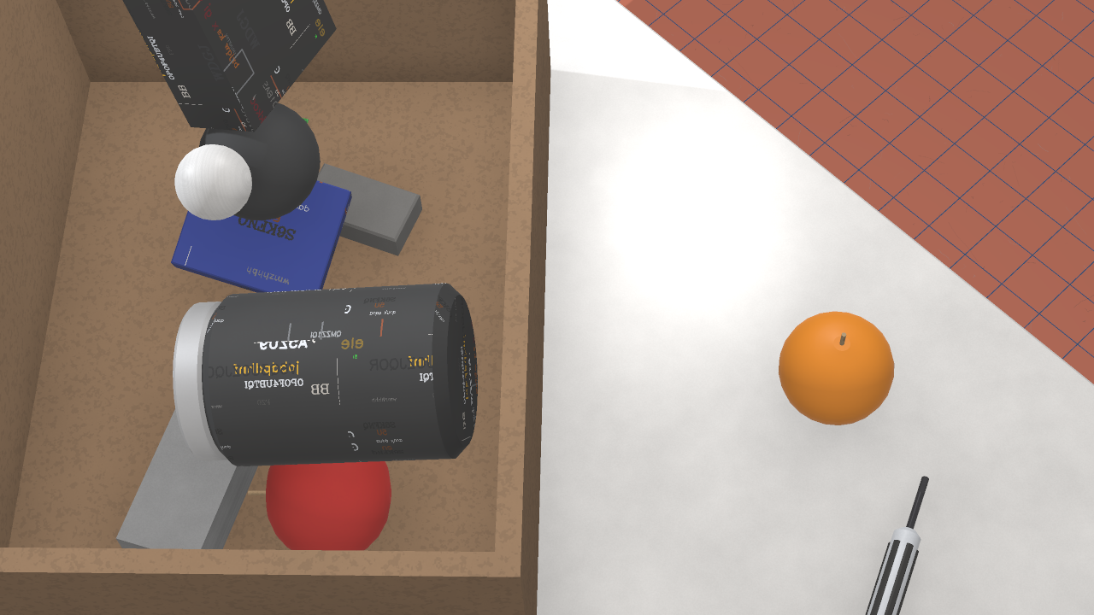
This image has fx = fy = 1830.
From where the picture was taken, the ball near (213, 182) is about 94.1 cm away.
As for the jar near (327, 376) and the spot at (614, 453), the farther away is the spot at (614, 453).
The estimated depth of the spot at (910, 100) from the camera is 190.5 cm.
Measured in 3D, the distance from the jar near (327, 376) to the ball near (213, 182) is 13.6 cm.
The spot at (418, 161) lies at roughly 111.0 cm from the camera.
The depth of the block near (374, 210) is 107.2 cm.
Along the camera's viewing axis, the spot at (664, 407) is 102.8 cm out.
